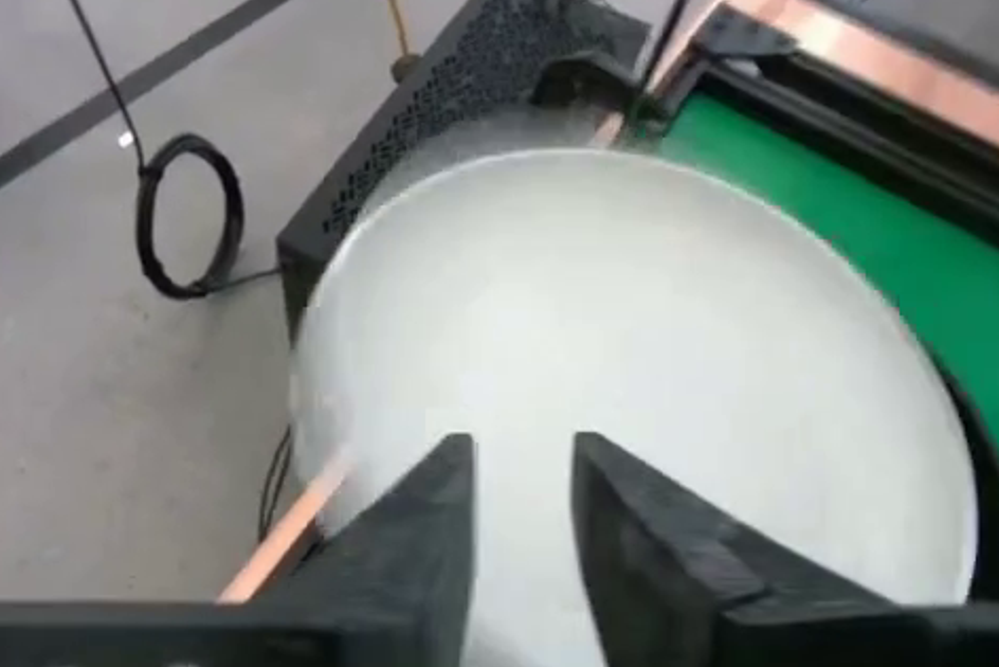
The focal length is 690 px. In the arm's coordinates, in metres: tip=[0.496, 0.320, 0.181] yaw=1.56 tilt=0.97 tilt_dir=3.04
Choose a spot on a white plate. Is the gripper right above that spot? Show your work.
White plate: pixel (629, 392)
Going straight down, the gripper lands at: (454, 625)
Gap right in the image: about 0.062 m
Gap up in the image: about 0.083 m
Image right, in the arm's axes = (cos(yaw), sin(yaw)) = (cos(1.56), sin(1.56)) = (0.011, 1.000)
Image up, in the arm's axes = (-sin(yaw), cos(yaw)) = (-1.000, 0.011)
Move = gap right * image right + gap up * image up = 0.062 * (0.011, 1.000) + 0.083 * (-1.000, 0.011) = (-0.082, 0.063) m
Goal = tip + move = (0.496, 0.320) + (-0.082, 0.063) = (0.414, 0.383) m
Length of the move = sqrt((-0.082)^2 + 0.063^2) = 0.103 m
Lined up (within 0.02 m)? 0.103 >= 0.02, so no
